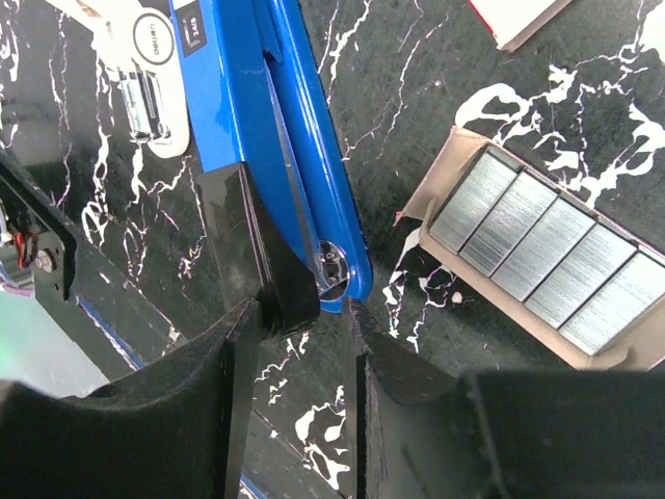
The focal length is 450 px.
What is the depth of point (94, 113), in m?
0.265
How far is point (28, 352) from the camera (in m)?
0.492
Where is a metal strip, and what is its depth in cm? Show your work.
Position in the image: (601, 254)
Endpoints: (541, 317), (617, 236)
Apparent size = sqrt((617 - 541)**2 + (317 - 236)**2) = 111 px
Real size ~ 3.3 cm
Distance = focal length * real size / apparent size = 450 * 3.3 / 111 = 13.4 cm
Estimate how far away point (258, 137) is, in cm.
15.0
